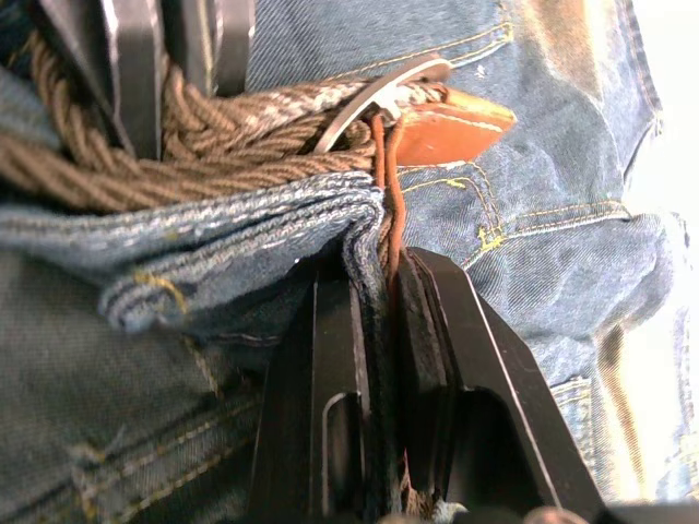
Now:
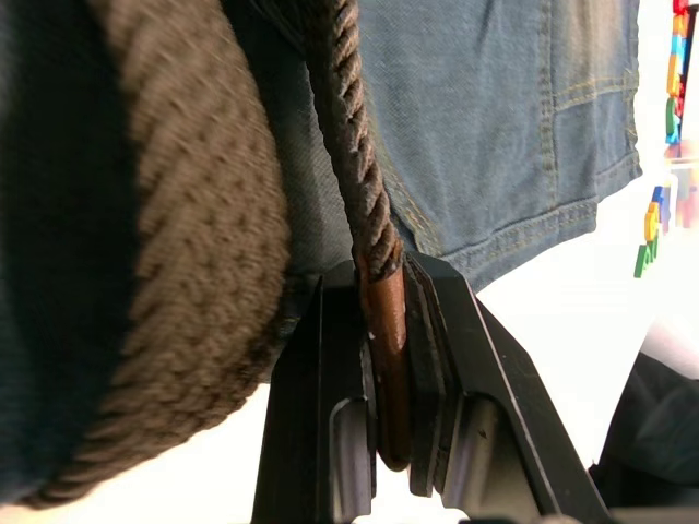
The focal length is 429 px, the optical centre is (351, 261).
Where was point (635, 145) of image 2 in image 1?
[665, 502]
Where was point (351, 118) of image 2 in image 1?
moved
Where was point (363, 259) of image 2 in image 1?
moved
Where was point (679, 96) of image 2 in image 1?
out of view
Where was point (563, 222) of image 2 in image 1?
out of view
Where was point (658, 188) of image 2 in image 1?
out of view
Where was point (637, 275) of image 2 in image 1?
out of view
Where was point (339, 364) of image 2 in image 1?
on the gripper
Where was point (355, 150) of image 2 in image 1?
moved
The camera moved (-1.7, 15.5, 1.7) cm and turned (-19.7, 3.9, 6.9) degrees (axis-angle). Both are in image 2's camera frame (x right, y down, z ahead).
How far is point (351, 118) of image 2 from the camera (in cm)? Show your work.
In image 1: it moved, so can't triangulate
Depth by eye ~ 6.4 cm
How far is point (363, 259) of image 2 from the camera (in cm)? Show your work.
In image 1: it moved, so can't triangulate
Depth by eye ~ 6.4 cm
